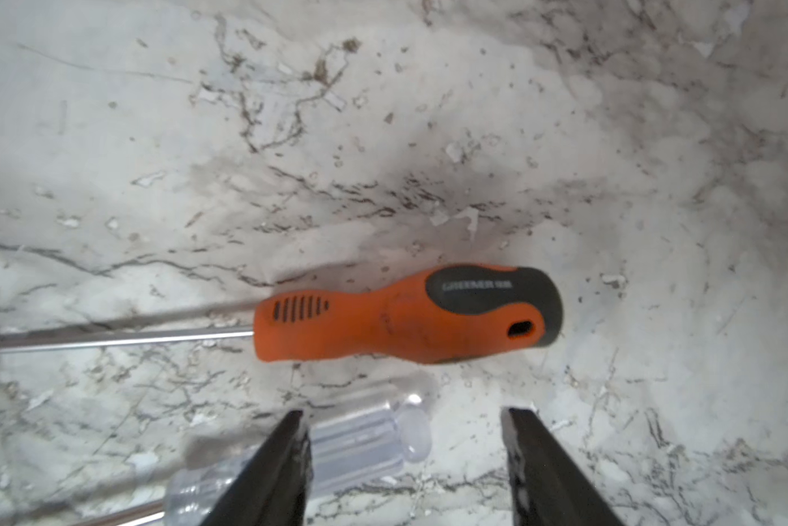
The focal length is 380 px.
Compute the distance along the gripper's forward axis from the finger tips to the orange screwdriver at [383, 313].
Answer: About 1.6 cm, forward only.
